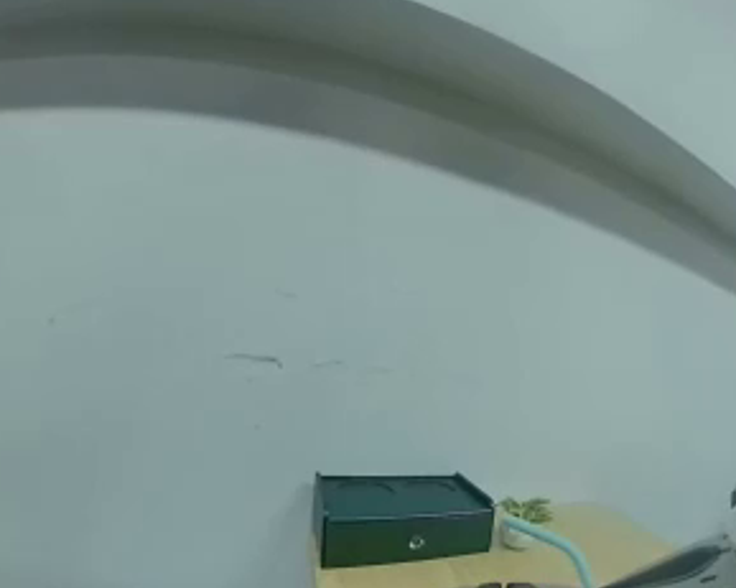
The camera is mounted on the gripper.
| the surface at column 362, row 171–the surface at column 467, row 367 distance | 35.6cm |
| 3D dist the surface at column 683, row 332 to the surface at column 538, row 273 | 45.6cm |
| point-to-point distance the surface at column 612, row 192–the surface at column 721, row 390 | 64.6cm |
